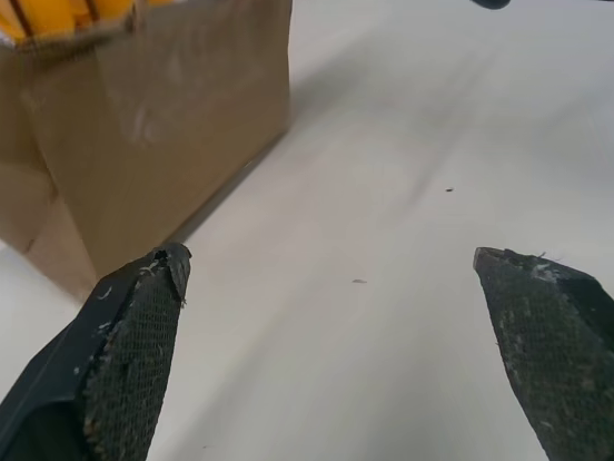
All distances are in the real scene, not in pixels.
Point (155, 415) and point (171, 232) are 187 millimetres apart.
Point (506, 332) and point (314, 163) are 234 millimetres apart.
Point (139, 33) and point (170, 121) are 47 millimetres apart.
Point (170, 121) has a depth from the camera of 228 millimetres.
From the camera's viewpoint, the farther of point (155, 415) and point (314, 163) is point (314, 163).
